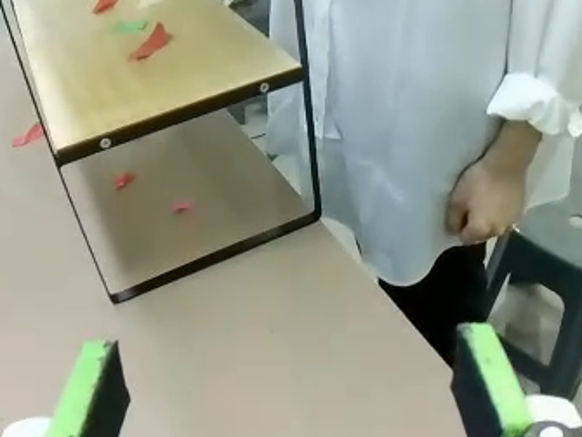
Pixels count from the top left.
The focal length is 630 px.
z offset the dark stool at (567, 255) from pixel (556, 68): 0.560 metres
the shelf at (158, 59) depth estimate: 0.511 metres
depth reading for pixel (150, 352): 0.485 metres
